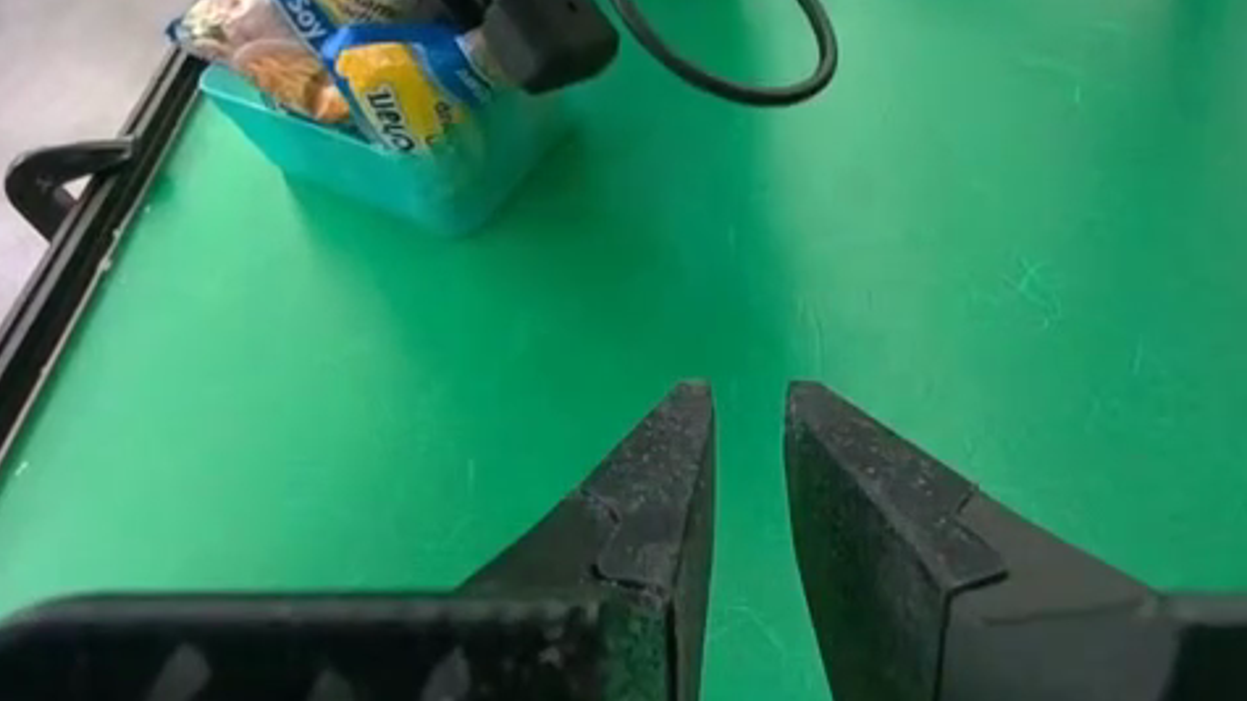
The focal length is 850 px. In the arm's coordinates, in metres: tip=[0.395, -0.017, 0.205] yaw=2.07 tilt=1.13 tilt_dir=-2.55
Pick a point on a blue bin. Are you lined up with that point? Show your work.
Blue bin: pixel (389, 169)
Spot straight below the gripper: below the picture
Offset right in the picture ≈ -0.176 m
Offset up in the picture ≈ 0.256 m
Picture right, in the arm's axes = (cos(yaw), sin(yaw)) = (cos(2.07), sin(2.07)) = (-0.479, 0.878)
Picture up, in the arm's axes = (-sin(yaw), cos(yaw)) = (-0.878, -0.479)
Move = offset right · picture right + offset up · picture up = -0.176 · (-0.479, 0.878) + 0.256 · (-0.878, -0.479) = (-0.140, -0.277) m
Goal = tip + move = (0.395, -0.017) + (-0.140, -0.277) = (0.255, -0.294) m
Length of the move = √((-0.140)² + (-0.277)²) = 0.310 m
Lined up (within 0.02 m)? 0.310 ≥ 0.02, so no
